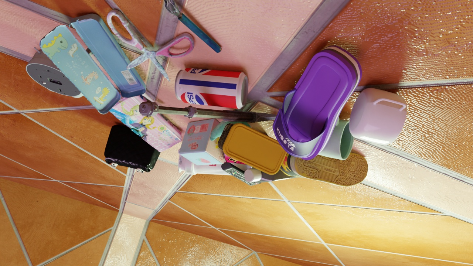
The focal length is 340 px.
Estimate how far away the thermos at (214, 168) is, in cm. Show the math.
Opposite edges: (179, 157), (251, 167)
True size across the view ≈ 21.5 cm
Apparent size = √((251 − 179)² + (167 − 157)²) = 73 px
Distance = focal length × true size / apparent size = 340 × 21.5 / 73 = 100.1 cm
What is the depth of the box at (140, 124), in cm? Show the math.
Opposite edges: (120, 99), (172, 146)
True size across the view ≈ 18.4 cm
Apparent size = √((172 − 120)² + (146 − 99)²) = 70 px
Distance = focal length × true size / apparent size = 340 × 18.4 / 70 = 89.4 cm
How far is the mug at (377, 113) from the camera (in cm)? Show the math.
Opposite edges: (352, 109), (404, 123)
True size across the view ≈ 9.5 cm
Apparent size = √((404 − 352)² + (123 − 109)²) = 54 px
Distance = focal length × true size / apparent size = 340 × 9.5 / 54 = 59.8 cm
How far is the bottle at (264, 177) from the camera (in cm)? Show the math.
Opposite edges: (244, 176), (293, 176)
True size across the view ≈ 13.7 cm
Apparent size = 293 − 244 = 49 px
Distance = focal length × true size / apparent size = 340 × 13.7 / 49 = 95.1 cm
